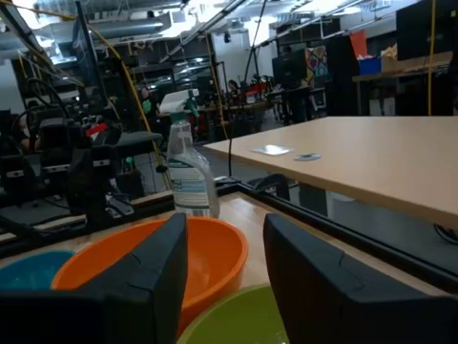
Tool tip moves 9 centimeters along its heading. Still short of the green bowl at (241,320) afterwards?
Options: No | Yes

Yes

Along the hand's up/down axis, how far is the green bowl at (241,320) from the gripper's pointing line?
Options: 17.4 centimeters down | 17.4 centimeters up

17.4 centimeters down

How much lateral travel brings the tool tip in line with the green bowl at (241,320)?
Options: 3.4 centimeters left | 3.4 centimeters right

3.4 centimeters right

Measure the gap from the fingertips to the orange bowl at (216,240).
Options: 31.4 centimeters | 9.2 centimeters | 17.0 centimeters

31.4 centimeters

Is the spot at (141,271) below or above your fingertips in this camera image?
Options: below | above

below

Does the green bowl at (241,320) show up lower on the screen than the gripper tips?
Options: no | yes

yes

